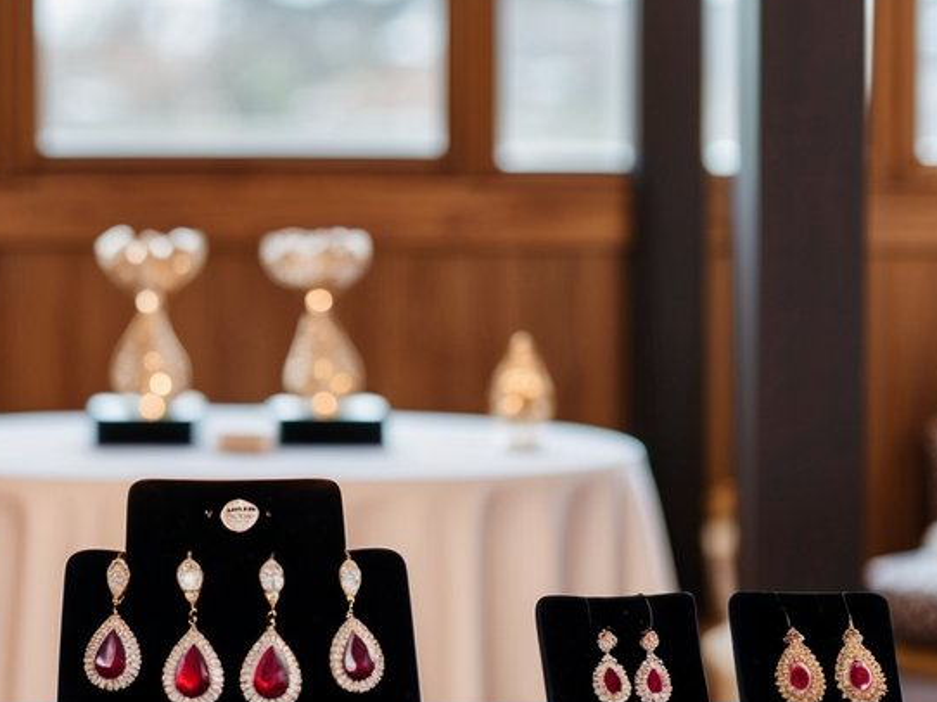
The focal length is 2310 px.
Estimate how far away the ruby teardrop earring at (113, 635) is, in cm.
210.5
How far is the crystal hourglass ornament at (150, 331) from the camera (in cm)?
446.5
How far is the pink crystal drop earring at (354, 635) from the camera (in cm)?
210.7
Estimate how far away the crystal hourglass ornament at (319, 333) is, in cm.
446.9
